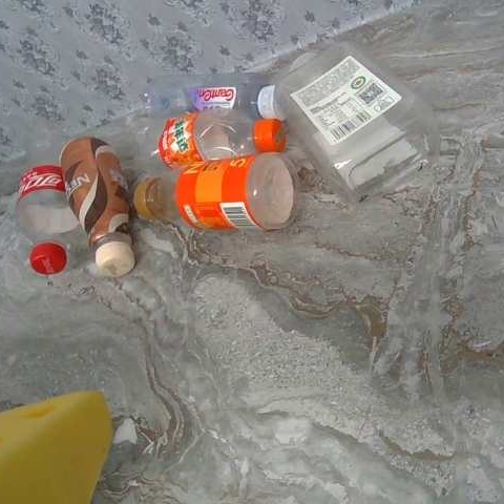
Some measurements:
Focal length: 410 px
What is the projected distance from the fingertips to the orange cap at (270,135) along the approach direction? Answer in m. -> 0.292 meters
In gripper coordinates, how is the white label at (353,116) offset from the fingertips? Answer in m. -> right: 0.034 meters, up: 0.034 meters, forward: 0.246 meters
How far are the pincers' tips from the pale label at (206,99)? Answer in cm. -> 37.2 centimeters
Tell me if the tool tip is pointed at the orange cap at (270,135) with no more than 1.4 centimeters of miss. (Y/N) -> N
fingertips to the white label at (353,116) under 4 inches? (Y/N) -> N
